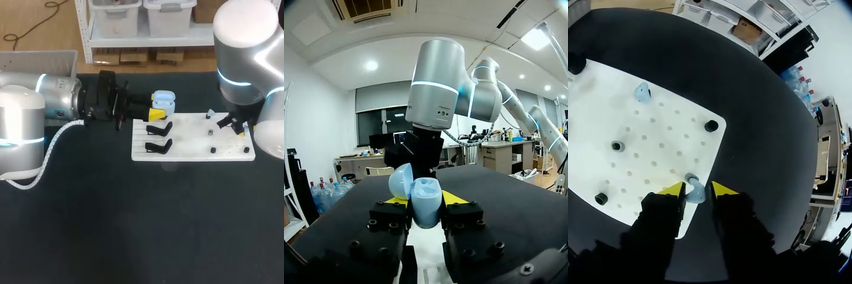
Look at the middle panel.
(1) What is the true 3D distance from the case at (424, 205) to the surface at (385, 97)?
A: 10.8 feet
B: 22.7 feet
Solution: A
(2) Given the case at (424, 205) and the surface at (392, 95), return the one farther from the camera.
A: the surface at (392, 95)
B: the case at (424, 205)
Solution: A
(3) distance the surface at (331, 133) and the surface at (423, 225)
A: 4.8 feet
B: 37.1 feet
C: 9.5 feet
D: 18.8 feet
Solution: C
(4) which one is more distant the surface at (333, 193) or the surface at (341, 136)
A: the surface at (333, 193)
B: the surface at (341, 136)
Solution: B
(5) What is the depth value of the surface at (331, 133)?
A: 14.3 feet
B: 7.0 feet
C: 29.2 feet
Solution: B
(6) Quick one: depth of the surface at (385, 97)?
A: 9.7 feet
B: 6.4 feet
Solution: A
(7) Say how far the surface at (333, 193) is from the surface at (392, 95).
A: 4.0 feet
B: 8.5 feet
Solution: B
